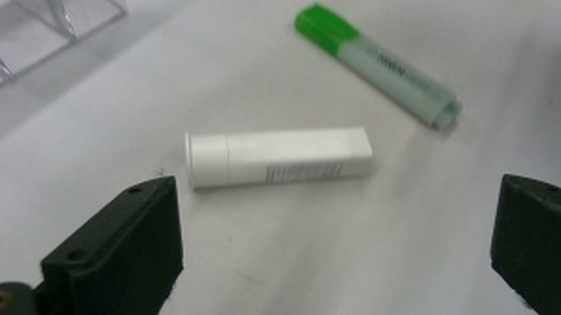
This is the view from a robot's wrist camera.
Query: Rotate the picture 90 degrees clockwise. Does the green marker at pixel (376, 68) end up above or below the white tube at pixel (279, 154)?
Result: below
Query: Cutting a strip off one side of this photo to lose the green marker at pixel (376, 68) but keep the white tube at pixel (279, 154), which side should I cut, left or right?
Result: right
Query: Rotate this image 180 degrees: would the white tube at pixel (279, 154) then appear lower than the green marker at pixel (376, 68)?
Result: no
